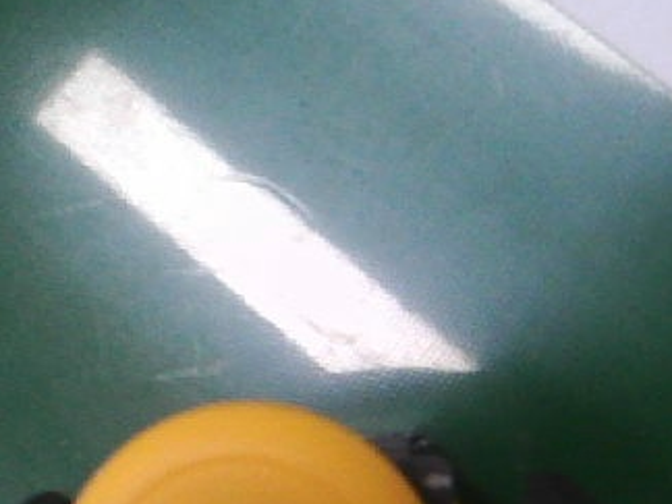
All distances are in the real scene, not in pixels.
Euclidean distance the spot at (351, 459) to the spot at (171, 334) - 80 millimeters
camera-to-spot at (351, 459) distance - 97 millimeters
depth to the spot at (108, 92) - 179 millimeters
sensor-to-spot at (550, 129) distance - 170 millimeters
point-to-point distance the spot at (108, 92)–the spot at (550, 129) - 76 millimeters
depth to the spot at (42, 426) - 171 millimeters
